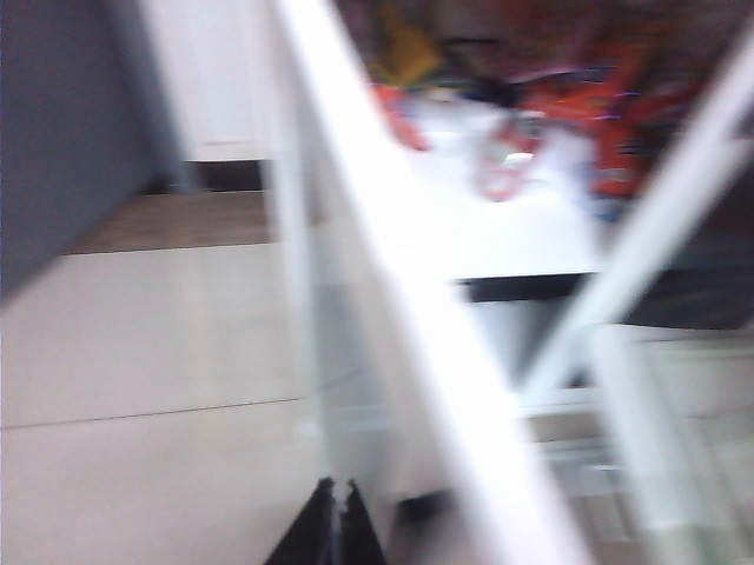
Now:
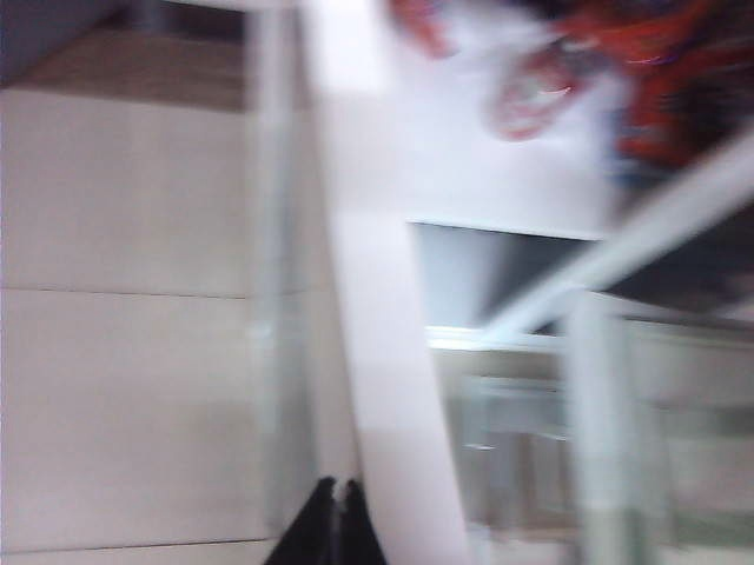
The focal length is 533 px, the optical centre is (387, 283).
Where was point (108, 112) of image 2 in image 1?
[157, 260]
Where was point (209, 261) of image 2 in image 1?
[254, 372]
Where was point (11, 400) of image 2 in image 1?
[83, 529]
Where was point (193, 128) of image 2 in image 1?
[230, 261]
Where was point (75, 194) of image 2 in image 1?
[133, 333]
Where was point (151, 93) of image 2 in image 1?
[191, 239]
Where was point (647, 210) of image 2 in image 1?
[624, 230]
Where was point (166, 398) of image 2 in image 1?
[227, 507]
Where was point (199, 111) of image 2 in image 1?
[233, 246]
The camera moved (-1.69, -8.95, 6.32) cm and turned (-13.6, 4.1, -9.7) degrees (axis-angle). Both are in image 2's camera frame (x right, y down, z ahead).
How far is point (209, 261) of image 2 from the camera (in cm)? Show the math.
In image 1: (254, 372)
Lens distortion: small
Without the rotation = (254, 372) rotated by (13.6, -4.1, 9.7) degrees = (211, 218)
Parallax in y = 218 - 261 = -43 px
Pixels from centre = 218 - 283 = -65 px
Depth = (focal length * move down - pixels from centre * move ahead) / parallax = (533 * (-8.95) - (-65) * 6.32) / (-43) = (-4770.35 - (-410.8)) / (-43) = -4359.55 / (-43) = 101.4 cm
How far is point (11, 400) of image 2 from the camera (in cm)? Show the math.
In image 1: (83, 529)
Lens distortion: small
Without the rotation = (83, 529) rotated by (13.6, -4.1, 9.7) degrees = (26, 341)
Parallax in y = 341 - 400 = -59 px
Pixels from centre = 341 - 283 = 58 px
Depth = (focal length * move down - pixels from centre * move ahead) / parallax = (533 * (-8.95) - 58 * 6.32) / (-59) = (-4770.35 - 366.56) / (-59) = -5136.91 / (-59) = 87.1 cm
